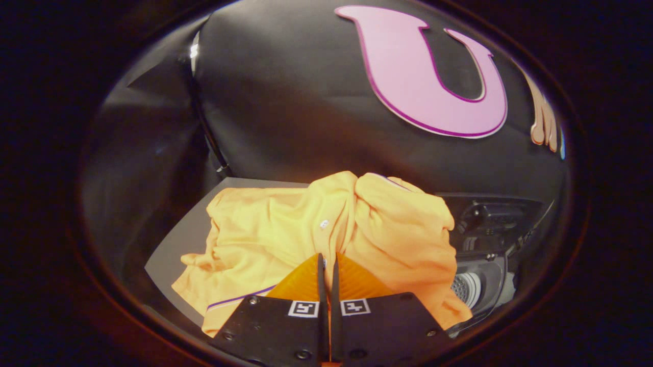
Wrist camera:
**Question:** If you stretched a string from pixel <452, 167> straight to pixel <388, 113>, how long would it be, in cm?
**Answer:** They're about 15.3cm apart.

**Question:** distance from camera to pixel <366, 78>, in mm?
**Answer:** The depth is 175mm.

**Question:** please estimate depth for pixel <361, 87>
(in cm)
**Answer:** About 18.7cm from the camera.

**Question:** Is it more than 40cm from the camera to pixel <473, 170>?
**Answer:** No.

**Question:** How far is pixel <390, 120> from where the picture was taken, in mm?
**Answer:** The depth is 214mm.

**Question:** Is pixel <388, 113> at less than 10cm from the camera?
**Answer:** No.

